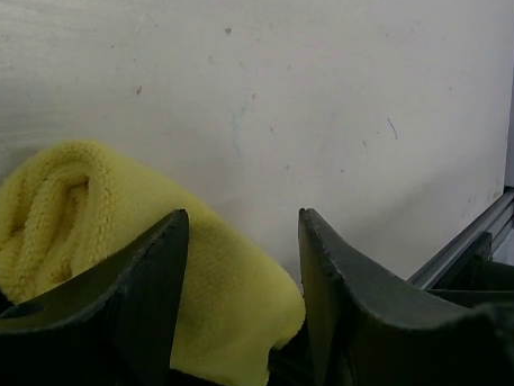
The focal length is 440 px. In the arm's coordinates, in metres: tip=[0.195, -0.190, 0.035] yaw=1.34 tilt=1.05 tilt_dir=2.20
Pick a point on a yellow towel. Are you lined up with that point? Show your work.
Yellow towel: at (69, 207)
Spot straight below the gripper: (219, 209)
Offset right in the image ≈ -0.051 m
Offset up in the image ≈ 0.010 m
Image right, in the arm's axes = (cos(yaw), sin(yaw)) = (cos(1.34), sin(1.34)) = (0.229, 0.973)
Image up, in the arm's axes = (-sin(yaw), cos(yaw)) = (-0.973, 0.229)
Move = offset right × image right + offset up × image up = -0.051 × (0.229, 0.973) + 0.010 × (-0.973, 0.229) = (-0.021, -0.047) m
New position = tip + move = (0.195, -0.190) + (-0.021, -0.047) = (0.174, -0.237) m
Length of the move = √((-0.021)² + (-0.047)²) = 0.051 m
Lined up (within 0.02 m)? 0.051 ≥ 0.02, so no
